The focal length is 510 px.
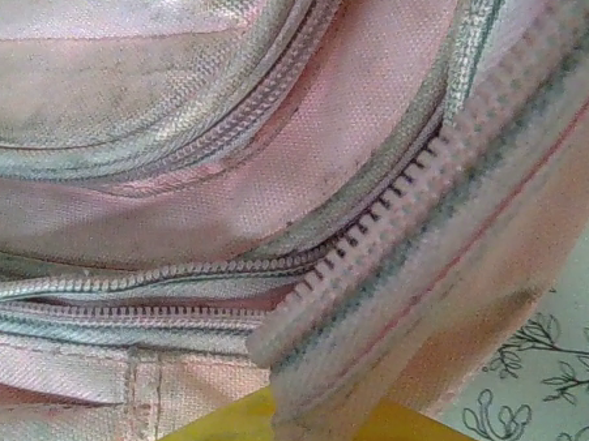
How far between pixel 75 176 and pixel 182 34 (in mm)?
40

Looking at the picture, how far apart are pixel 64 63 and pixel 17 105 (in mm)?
16

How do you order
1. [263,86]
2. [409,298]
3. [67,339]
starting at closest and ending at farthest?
[409,298] < [263,86] < [67,339]

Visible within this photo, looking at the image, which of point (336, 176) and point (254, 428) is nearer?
point (254, 428)

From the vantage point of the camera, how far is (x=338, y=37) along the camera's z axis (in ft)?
0.320

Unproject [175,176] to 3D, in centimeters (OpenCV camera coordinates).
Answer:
(-2.6, -0.9, 11.0)

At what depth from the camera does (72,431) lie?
0.117 metres

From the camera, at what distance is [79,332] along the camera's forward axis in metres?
0.116

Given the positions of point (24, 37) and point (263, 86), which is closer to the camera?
point (263, 86)

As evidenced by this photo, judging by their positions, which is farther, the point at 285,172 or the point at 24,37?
the point at 24,37

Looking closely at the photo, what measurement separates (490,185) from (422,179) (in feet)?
0.034

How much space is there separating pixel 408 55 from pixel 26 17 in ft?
0.338

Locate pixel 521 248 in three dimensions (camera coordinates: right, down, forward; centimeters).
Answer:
(4.0, 0.5, 9.0)

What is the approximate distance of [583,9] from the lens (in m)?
0.066

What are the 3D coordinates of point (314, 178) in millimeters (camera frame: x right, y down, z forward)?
(4, -8, 101)

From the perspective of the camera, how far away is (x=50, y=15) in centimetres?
12.9

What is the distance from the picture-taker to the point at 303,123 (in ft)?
0.334

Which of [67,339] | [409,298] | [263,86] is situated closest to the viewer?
[409,298]

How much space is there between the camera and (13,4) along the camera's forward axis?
0.446 ft

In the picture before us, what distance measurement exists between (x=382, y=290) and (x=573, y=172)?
0.046 metres

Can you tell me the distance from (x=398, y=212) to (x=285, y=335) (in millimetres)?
22

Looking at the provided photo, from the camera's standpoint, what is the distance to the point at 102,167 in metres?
0.111

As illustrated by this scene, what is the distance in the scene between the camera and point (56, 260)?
4.99 inches
